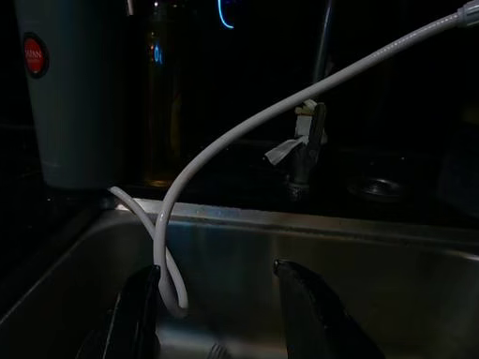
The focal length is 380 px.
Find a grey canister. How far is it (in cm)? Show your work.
Location: (71, 37)
Opposite edges: (30, 94), (123, 94)
Size in pixels = 123 - 30 = 93 px
Real size: about 10.7 cm
Depth = focal length * real size / size in pixels = 380 * 10.7 / 93 = 43.7 cm
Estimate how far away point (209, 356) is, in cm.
51.4
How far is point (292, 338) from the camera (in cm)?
10.1
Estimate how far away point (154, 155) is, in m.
0.495
